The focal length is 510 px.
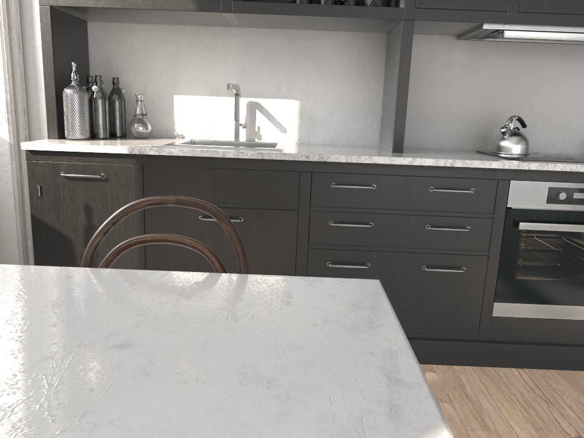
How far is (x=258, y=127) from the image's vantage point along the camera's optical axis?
8.94 feet

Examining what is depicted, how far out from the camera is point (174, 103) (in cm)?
271

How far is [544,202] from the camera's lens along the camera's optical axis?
2.18 metres

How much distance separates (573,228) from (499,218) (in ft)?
1.02

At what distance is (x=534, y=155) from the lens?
2438 millimetres

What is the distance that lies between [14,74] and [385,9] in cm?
190

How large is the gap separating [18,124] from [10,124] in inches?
2.6

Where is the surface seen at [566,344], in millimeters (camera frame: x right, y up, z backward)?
(1259, -555, -2324)

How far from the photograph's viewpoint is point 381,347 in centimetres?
77

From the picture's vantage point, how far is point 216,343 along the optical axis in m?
0.76

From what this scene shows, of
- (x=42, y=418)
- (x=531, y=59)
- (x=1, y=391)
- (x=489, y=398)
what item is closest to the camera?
(x=42, y=418)

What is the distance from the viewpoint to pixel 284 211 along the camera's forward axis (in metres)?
2.20

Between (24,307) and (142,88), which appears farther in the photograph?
(142,88)

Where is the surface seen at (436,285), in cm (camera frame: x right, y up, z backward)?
(65, -28, -227)

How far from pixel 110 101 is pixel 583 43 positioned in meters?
2.43

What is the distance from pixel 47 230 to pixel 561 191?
2.25m

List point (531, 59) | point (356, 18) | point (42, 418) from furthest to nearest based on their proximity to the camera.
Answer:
point (531, 59) → point (356, 18) → point (42, 418)

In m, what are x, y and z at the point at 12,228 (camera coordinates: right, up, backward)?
(-1.50, -0.03, -2.73)

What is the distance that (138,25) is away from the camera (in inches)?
103

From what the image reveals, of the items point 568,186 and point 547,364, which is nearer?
point 568,186

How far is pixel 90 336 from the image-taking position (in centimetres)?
77

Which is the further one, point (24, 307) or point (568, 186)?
point (568, 186)

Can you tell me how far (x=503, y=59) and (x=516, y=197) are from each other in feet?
2.88
